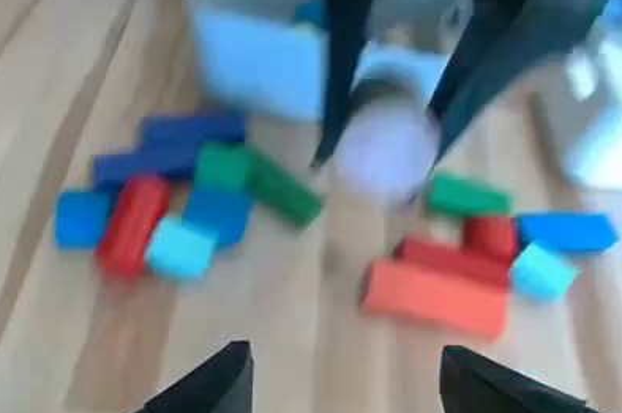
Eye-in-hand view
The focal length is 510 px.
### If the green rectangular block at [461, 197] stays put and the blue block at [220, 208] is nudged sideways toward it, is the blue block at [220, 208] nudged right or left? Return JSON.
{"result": "right"}

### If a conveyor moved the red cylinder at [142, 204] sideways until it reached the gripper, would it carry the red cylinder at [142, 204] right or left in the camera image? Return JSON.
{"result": "right"}

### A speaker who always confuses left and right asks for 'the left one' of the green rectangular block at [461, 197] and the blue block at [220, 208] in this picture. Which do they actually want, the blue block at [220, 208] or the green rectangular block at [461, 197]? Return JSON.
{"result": "the green rectangular block"}

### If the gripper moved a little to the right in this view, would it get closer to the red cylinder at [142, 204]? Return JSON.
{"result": "no"}

